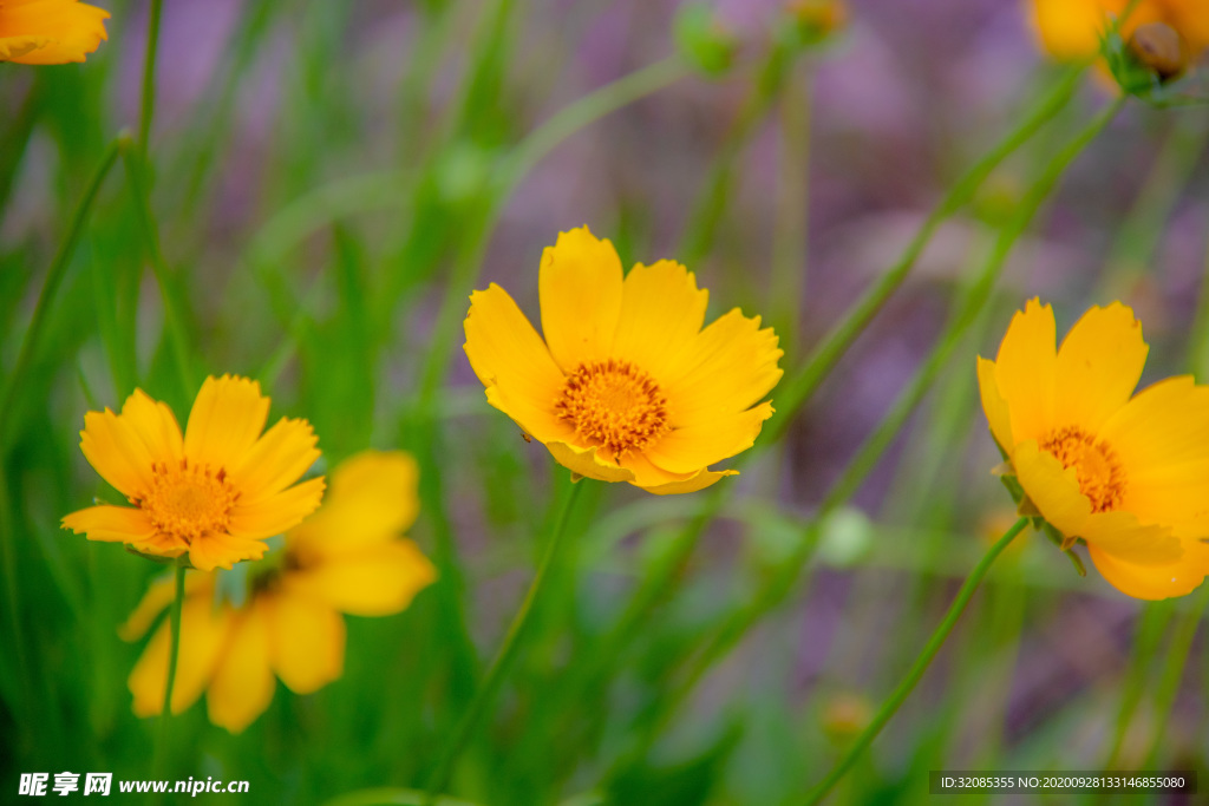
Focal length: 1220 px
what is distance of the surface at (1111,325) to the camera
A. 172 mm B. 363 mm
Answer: A. 172 mm
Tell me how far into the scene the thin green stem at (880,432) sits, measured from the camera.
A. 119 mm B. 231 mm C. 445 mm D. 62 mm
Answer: B. 231 mm
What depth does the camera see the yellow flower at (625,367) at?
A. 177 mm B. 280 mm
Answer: A. 177 mm
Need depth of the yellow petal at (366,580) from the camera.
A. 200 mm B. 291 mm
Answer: A. 200 mm
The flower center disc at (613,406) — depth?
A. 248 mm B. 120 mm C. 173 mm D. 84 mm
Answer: C. 173 mm
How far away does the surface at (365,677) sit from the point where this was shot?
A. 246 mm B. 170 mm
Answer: A. 246 mm
